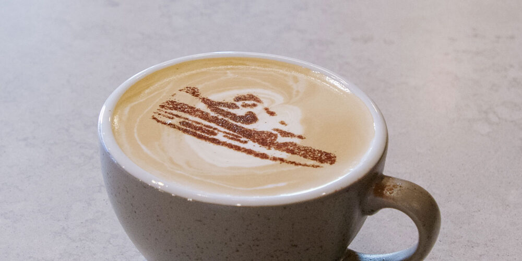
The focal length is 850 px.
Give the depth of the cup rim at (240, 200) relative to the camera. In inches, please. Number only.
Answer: 11.0
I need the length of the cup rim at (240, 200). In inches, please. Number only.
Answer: 3.9
